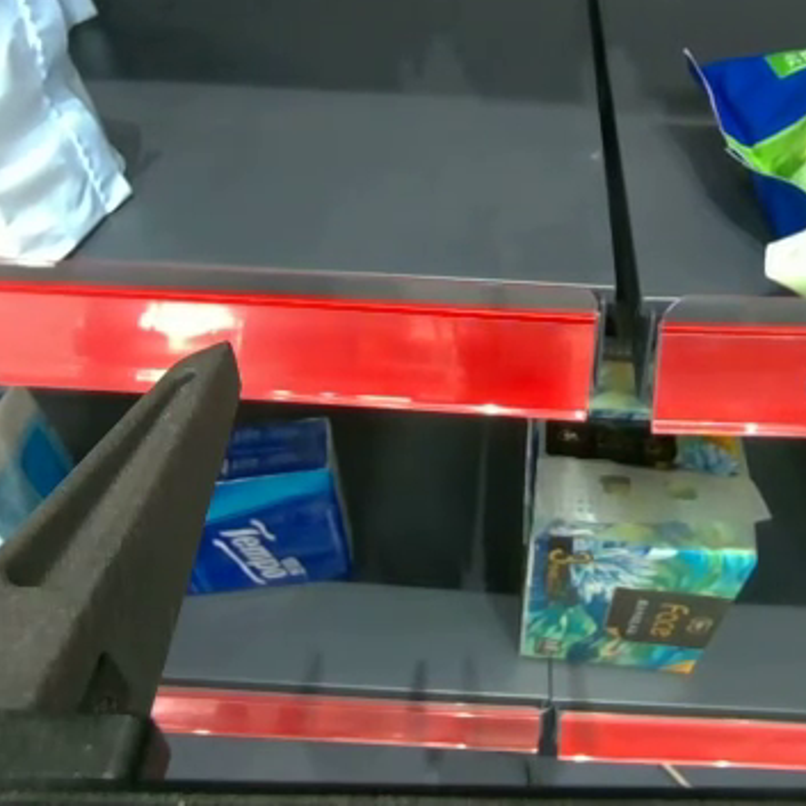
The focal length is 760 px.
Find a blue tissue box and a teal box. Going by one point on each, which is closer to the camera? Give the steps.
Blue tissue box: at (275, 533), depth: about 56.4 cm
Teal box: at (640, 533), depth: about 44.8 cm
Comparison: 44.8 < 56.4
Answer: teal box
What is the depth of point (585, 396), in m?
0.25
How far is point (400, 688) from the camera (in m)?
0.57
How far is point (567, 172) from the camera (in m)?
0.30
